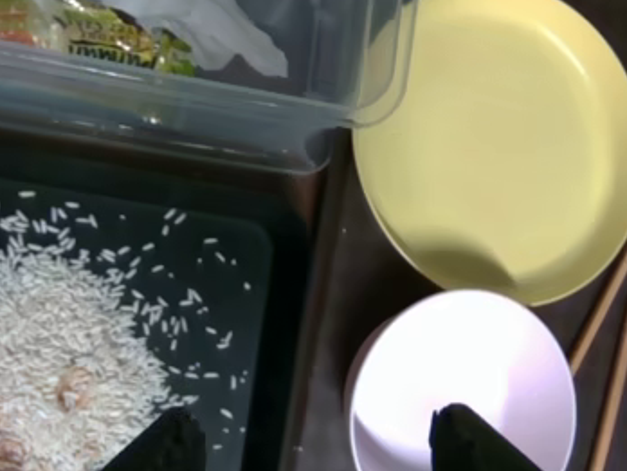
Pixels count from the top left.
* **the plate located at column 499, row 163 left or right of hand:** Right.
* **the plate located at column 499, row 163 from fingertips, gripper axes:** 11.0 cm right / 4.3 cm down / 25.3 cm forward.
